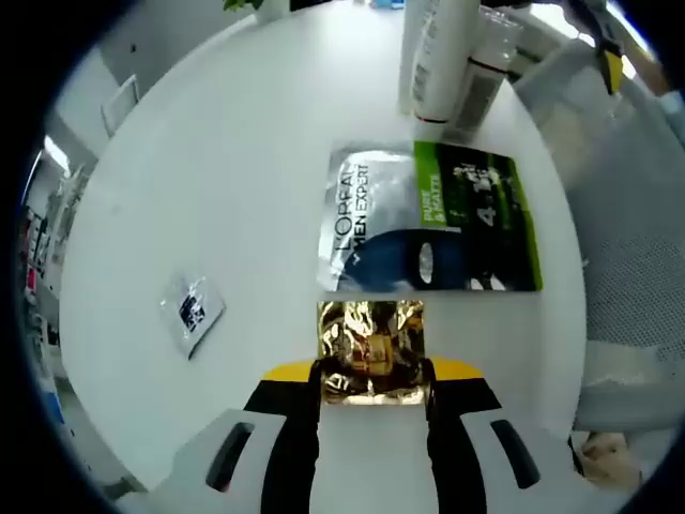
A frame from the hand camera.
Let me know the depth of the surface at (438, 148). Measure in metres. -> Approx. 0.155 metres
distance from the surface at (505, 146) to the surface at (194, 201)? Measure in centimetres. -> Approx. 29.0 centimetres
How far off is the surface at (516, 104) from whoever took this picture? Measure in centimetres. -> Approx. 18.2 centimetres
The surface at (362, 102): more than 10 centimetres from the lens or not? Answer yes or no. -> Yes
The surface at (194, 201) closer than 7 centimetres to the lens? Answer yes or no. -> No
